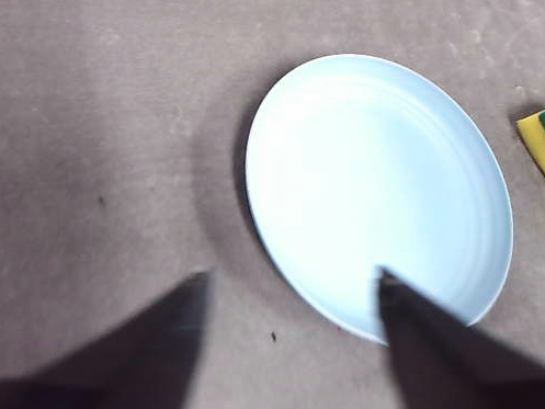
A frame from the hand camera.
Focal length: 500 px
Input: Pixel column 203, row 270 — depth? Round it. Reply in plain English.
Output: That's 0.29 m.
Input: Need depth of pixel column 304, row 254 from the camera. Round it. Reply in plain English.
Output: About 0.32 m from the camera.
Input: So how far is pixel column 203, row 270 from pixel column 202, row 240? Round it. Reply in plain English.
Output: 0.02 m
Input: how far apart pixel column 288, row 88 and pixel column 72, row 334
Round it. Reply in plain English.
Output: Roughly 0.20 m in a straight line.
Input: From the camera, how far is pixel column 23, row 122? Round it. Reply in plain English.
Output: That's 0.29 m.
